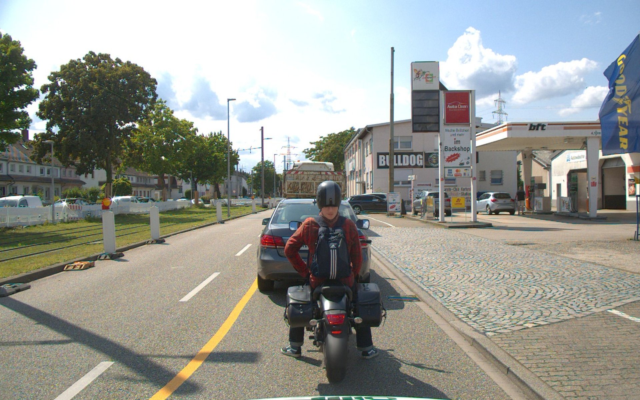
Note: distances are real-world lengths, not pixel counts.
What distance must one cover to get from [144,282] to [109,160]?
115ft

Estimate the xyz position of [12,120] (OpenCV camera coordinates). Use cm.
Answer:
(-1425, -329, 2450)

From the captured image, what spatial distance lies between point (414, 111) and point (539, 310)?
64.0 feet

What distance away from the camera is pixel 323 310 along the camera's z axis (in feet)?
15.1

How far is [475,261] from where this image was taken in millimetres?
11825

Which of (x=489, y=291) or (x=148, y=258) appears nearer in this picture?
(x=489, y=291)

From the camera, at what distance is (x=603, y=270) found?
393 inches

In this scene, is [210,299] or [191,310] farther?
[210,299]

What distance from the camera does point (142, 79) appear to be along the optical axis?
134ft

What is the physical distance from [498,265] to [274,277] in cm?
514

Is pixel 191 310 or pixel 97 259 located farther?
pixel 97 259

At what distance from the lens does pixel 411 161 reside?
163ft

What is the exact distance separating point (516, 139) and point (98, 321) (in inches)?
1097

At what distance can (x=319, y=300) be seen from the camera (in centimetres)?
455

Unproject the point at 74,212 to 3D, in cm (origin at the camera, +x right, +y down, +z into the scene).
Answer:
(-1580, 96, 3397)

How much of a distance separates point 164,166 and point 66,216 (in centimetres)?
2257

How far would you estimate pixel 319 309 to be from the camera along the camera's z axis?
462cm

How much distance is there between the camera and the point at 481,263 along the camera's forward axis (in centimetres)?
1138

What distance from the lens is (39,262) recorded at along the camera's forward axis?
1261 centimetres

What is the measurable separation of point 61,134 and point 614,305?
41.1 metres

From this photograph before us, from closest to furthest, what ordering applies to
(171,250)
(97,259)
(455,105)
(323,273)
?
1. (323,273)
2. (97,259)
3. (171,250)
4. (455,105)

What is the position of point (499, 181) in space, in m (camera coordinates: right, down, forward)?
(19.44, -1.64, 60.09)

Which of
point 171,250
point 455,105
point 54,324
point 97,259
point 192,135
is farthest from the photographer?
point 192,135
